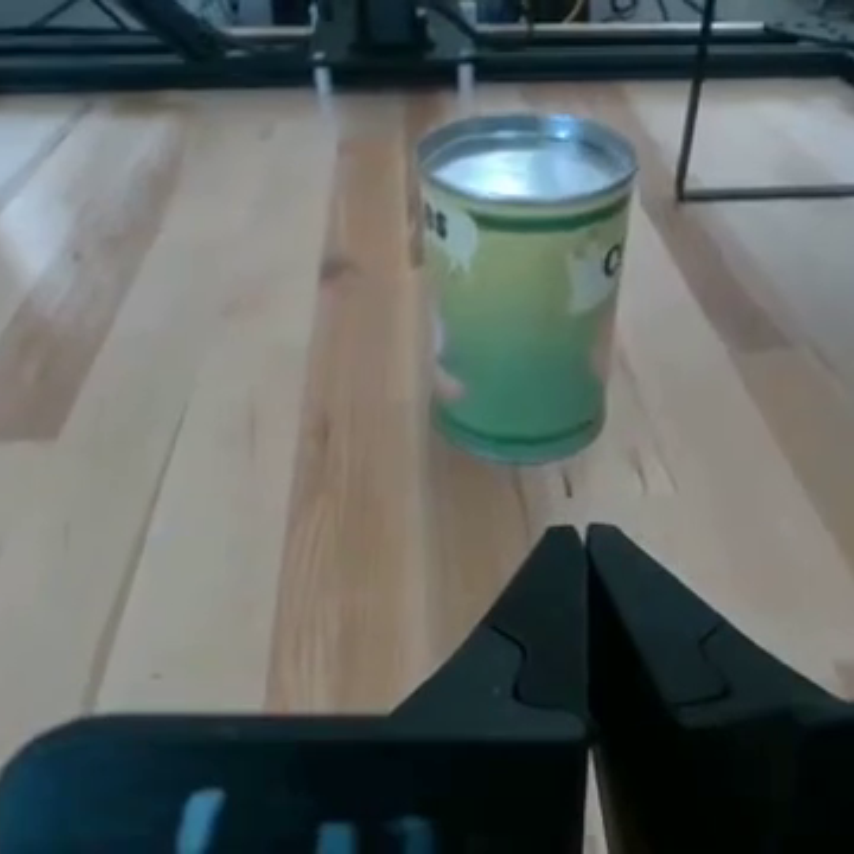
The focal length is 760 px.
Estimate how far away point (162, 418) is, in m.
0.29
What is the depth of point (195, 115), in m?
0.54
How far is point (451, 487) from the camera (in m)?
0.26
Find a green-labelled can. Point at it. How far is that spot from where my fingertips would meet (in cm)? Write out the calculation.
Where the fingertips would meet: pixel (571, 560), depth ≈ 10.9 cm
Green-labelled can: pixel (523, 290), depth ≈ 22.7 cm
Forward = object depth - fingertip depth = 22.7 - 10.9 = 11.8 cm
Right of the fingertips ≈ -0.3 cm
Down from the fingertips ≈ -6.0 cm
Total distance = √(forward² + right² + down²) = √(11.8² + (-0.3)² + (-6.0)²) = 13.2 cm
